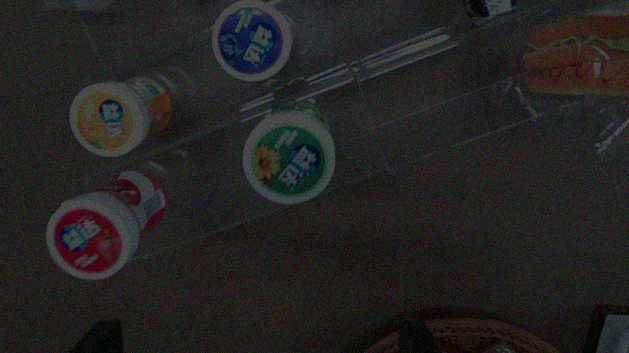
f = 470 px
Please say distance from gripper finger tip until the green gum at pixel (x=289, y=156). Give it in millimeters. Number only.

134

